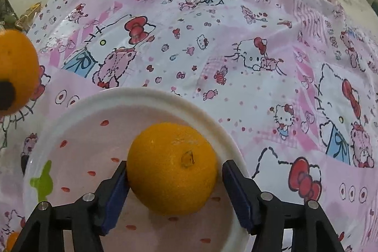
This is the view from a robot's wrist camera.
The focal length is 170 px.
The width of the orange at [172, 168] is 2.3 in.
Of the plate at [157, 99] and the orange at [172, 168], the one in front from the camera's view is the orange.
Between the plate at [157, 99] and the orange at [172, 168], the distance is 2.9 in.
